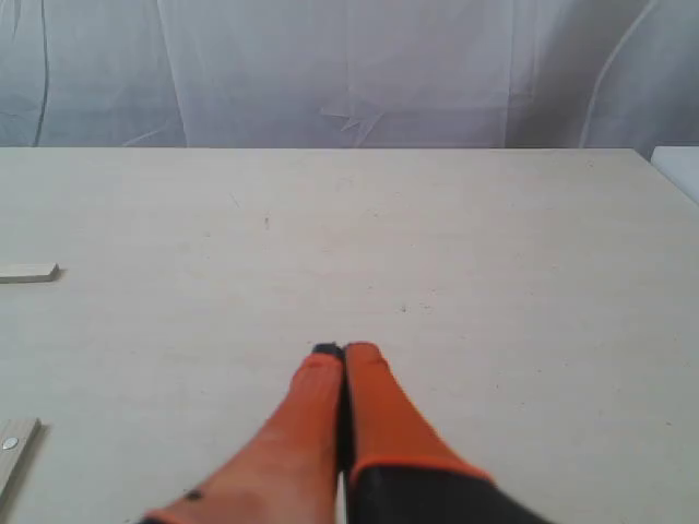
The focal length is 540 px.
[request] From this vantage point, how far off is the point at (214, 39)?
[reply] 716 millimetres.
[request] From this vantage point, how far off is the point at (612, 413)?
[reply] 338 millimetres.
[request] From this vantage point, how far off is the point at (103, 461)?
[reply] 309 millimetres.
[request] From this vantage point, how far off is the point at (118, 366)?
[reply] 370 millimetres.
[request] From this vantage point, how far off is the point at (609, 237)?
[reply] 509 millimetres.
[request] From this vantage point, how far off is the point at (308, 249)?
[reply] 490 millimetres.
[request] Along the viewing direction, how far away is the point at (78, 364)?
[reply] 371 millimetres.
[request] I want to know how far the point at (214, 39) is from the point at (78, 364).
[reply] 491 millimetres.
